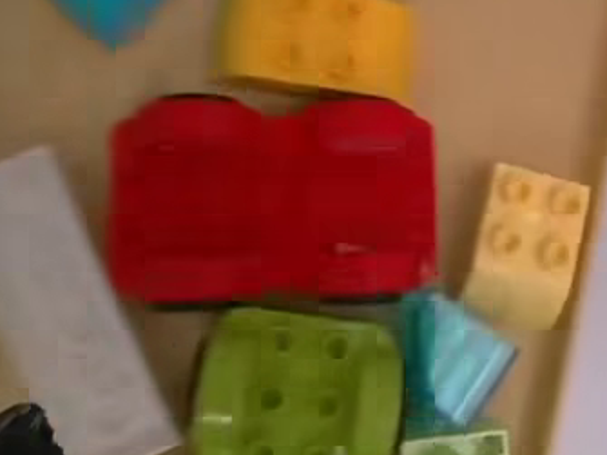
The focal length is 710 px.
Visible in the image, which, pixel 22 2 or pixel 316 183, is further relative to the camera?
pixel 22 2

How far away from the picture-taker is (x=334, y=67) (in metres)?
0.214

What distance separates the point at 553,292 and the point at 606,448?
0.062 m

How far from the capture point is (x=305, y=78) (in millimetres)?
214

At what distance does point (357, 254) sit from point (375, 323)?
2.9cm

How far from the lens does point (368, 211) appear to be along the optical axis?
208mm

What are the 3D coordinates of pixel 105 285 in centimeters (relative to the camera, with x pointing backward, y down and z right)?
(-22.2, 1.7, -5.8)

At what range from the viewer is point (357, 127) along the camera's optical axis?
0.675 ft

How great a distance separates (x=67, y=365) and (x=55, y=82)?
8.9 centimetres

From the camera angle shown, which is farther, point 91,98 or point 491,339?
point 91,98

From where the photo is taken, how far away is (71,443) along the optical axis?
0.219 metres

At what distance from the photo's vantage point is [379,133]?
0.679ft

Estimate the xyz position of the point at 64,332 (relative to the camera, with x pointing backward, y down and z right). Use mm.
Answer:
(-221, 31, -70)

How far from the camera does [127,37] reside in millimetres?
231

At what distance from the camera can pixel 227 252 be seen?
205 millimetres

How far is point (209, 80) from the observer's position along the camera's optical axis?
0.772 ft

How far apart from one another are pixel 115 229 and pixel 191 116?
39mm

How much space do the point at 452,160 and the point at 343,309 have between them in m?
0.062

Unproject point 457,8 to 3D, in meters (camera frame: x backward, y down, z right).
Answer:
(-0.238, -0.076, 0.053)
